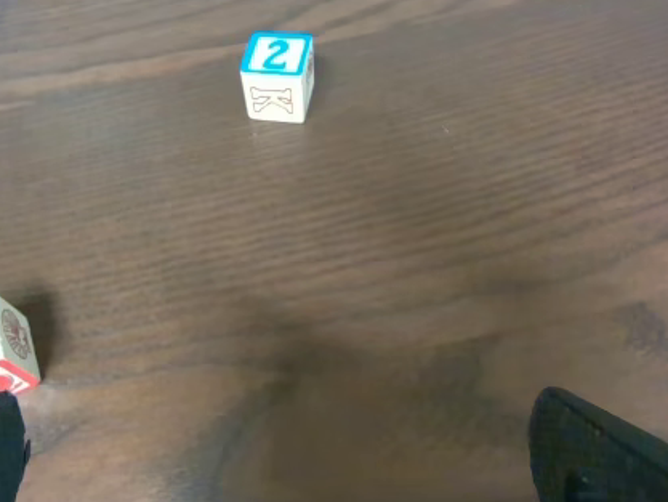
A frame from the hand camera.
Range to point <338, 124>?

255 mm.

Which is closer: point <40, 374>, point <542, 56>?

Point <40, 374>.

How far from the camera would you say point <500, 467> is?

179 mm.

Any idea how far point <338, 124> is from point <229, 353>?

124 mm.

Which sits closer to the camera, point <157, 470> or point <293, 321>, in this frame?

Point <157, 470>.

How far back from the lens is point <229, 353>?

197 mm.

